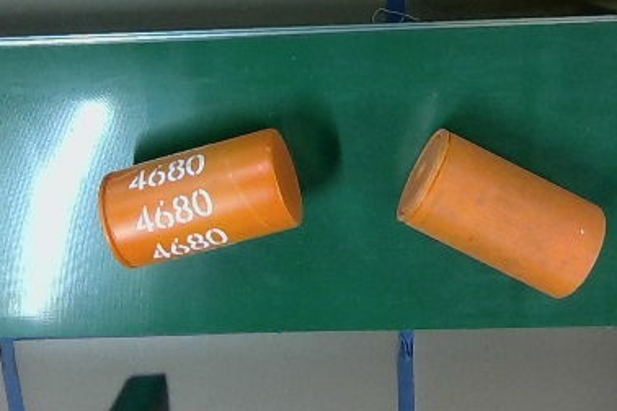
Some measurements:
Query: How far is it, along the gripper's heading, from the fingertips to the orange plastic cylinder at <487, 207>? No need to be exact.
Result: Around 16 centimeters.
Query: Does the direction the gripper faces take it within 4 centimeters of the orange plastic cylinder at <487, 207>? Write 1 for yes and 0 for no.
Result: 0
